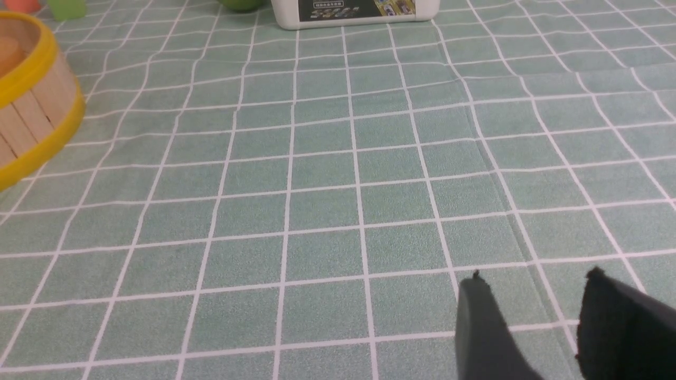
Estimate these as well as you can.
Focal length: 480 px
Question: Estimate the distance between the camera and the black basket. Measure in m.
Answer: no black basket visible

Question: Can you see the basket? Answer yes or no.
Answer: yes

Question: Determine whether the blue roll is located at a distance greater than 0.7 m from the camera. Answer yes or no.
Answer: blue roll not found

